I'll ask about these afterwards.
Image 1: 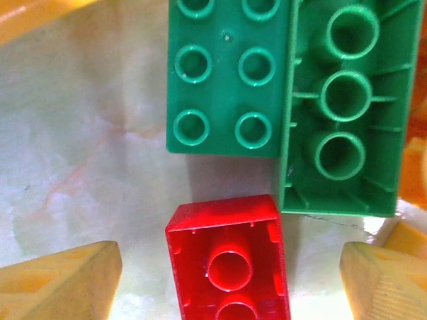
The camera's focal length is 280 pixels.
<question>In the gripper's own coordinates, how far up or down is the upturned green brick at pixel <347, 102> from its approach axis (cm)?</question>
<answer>4.7 centimeters up</answer>
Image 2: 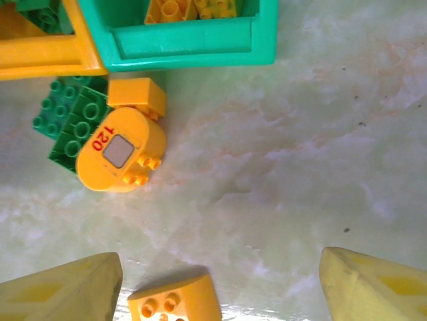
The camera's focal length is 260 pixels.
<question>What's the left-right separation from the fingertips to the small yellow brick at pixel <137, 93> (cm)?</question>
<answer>5.6 centimeters to the left</answer>
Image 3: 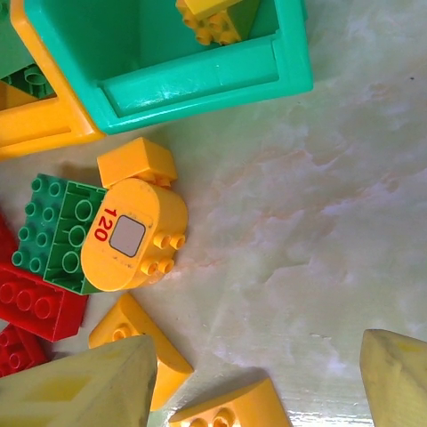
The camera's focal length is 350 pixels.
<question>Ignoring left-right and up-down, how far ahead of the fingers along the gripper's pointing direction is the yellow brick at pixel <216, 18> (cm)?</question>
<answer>~13.8 centimeters</answer>
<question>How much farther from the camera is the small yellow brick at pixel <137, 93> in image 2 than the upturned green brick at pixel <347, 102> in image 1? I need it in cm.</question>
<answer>10.3 centimeters</answer>
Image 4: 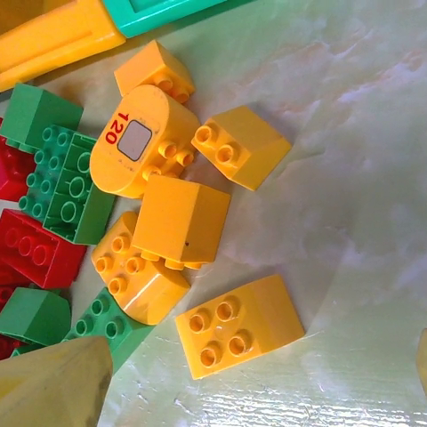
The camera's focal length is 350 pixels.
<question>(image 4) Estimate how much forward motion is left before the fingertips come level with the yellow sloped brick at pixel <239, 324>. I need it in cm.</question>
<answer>~5.3 centimeters</answer>
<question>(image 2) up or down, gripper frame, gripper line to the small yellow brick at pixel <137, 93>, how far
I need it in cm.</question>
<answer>3.9 centimeters up</answer>
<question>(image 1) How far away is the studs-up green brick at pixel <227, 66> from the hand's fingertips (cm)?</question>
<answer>~5.7 centimeters</answer>
